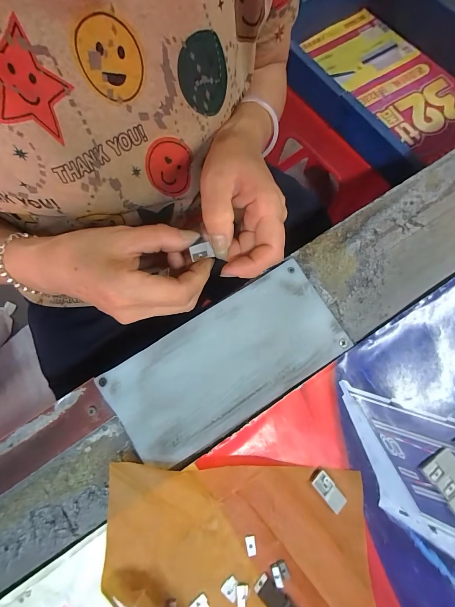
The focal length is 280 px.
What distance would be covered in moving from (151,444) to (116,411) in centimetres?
3.9

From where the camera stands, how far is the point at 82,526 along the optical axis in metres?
0.217

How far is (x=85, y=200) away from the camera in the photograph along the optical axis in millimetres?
229

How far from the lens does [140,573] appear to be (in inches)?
8.14

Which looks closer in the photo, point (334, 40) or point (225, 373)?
point (225, 373)

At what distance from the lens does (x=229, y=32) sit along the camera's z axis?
21.8 centimetres

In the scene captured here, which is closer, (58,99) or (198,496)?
(58,99)

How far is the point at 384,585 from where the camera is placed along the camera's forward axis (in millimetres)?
205

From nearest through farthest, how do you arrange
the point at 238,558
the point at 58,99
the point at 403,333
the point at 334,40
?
the point at 58,99 < the point at 238,558 < the point at 403,333 < the point at 334,40

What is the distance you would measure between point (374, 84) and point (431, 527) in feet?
2.270

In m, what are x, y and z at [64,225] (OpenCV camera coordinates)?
(-0.168, -0.081, 0.287)

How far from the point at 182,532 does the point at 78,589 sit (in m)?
0.084

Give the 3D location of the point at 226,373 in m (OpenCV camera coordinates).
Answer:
(-0.001, 0.059, 0.235)

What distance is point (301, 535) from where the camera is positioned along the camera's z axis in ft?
0.673

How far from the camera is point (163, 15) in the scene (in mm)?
189

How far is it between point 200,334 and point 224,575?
0.592 feet

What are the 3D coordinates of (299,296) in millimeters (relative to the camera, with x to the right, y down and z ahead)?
(65, -6, 252)

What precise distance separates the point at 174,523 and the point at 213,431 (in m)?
0.072

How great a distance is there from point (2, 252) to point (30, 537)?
0.223m

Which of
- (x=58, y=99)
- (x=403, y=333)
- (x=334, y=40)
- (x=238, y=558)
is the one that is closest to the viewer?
(x=58, y=99)

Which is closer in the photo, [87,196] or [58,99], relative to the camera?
[58,99]

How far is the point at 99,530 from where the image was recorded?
21.5cm

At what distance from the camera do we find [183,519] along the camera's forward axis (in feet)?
0.701
